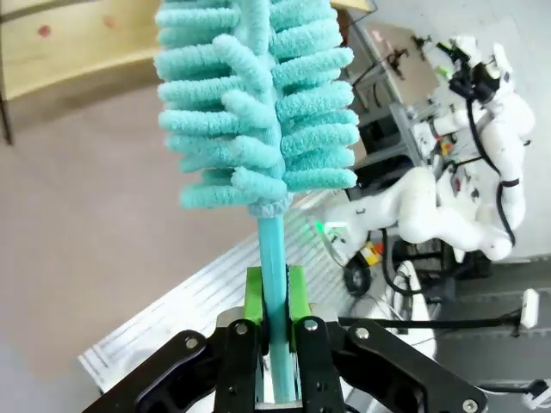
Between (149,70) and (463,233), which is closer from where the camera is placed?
(149,70)

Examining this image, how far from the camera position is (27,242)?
0.416 meters

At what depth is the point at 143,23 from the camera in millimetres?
490

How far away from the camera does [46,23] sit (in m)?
0.349

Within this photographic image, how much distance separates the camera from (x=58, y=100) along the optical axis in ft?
1.572

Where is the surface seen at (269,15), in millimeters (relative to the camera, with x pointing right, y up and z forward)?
(-4, 69, 90)

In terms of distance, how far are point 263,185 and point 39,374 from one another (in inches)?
22.97

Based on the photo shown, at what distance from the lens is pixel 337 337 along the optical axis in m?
0.104

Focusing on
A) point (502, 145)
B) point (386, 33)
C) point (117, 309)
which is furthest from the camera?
point (386, 33)

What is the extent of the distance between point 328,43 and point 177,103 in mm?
58

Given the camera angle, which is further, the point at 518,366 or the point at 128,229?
the point at 518,366

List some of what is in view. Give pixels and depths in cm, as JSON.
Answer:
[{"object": "teal duster", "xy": [259, 103], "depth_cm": 9.6}]

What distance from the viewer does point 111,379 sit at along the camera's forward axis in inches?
22.60

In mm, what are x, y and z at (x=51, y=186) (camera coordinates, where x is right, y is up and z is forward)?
(-423, 60, 459)

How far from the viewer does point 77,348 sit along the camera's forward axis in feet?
1.457

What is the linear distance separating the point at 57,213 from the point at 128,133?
223 millimetres

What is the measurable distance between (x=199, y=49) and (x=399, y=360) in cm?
12.2

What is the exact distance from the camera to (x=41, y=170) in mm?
449
